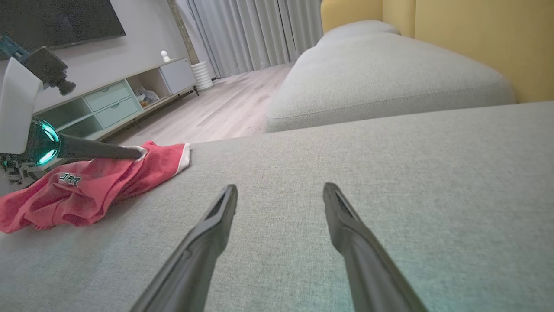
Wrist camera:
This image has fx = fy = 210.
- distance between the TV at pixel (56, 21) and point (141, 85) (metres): 0.887
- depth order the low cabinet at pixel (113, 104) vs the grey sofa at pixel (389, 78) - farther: low cabinet
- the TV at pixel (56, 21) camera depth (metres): 1.627
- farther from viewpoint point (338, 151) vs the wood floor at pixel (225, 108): wood floor at pixel (225, 108)
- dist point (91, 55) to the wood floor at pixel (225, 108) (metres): 1.411
